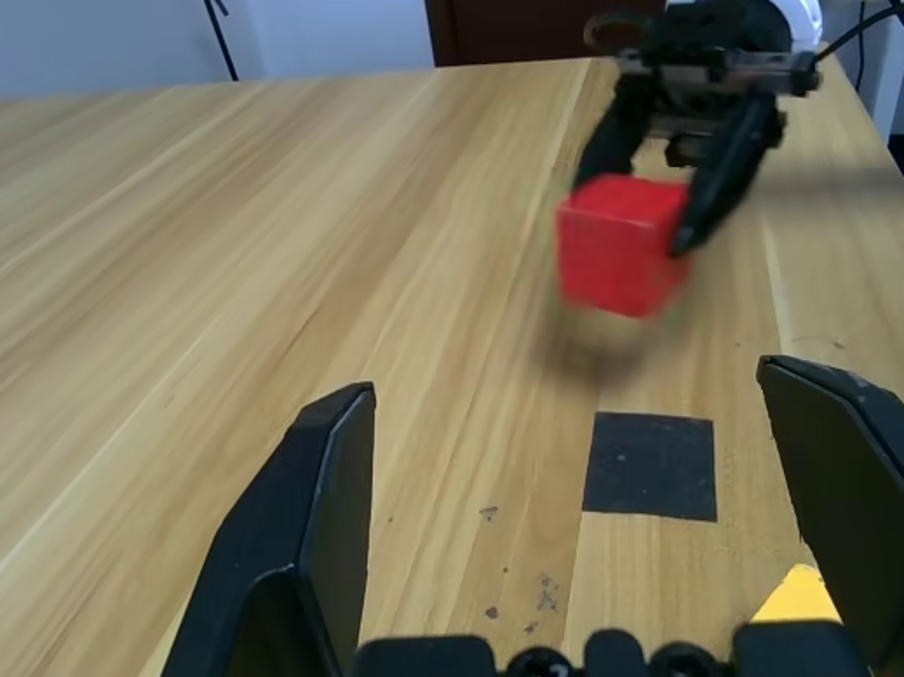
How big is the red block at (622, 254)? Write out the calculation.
Real size ≈ 5.4 cm
Opposite edges: (622, 176), (622, 314)
Size in the image = 314 − 176 = 138 px
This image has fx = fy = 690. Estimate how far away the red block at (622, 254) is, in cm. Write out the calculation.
Distance from the camera = focal length × real size / size in the image = 690 × 5.4 / 138 = 27.0 cm
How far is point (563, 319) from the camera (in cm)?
35.5
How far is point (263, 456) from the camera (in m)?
0.299
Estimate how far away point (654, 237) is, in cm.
24.2
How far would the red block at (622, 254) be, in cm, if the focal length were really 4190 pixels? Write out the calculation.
Distance from the camera = focal length × real size / size in the image = 4190 × 5.4 / 138 = 164.0 cm
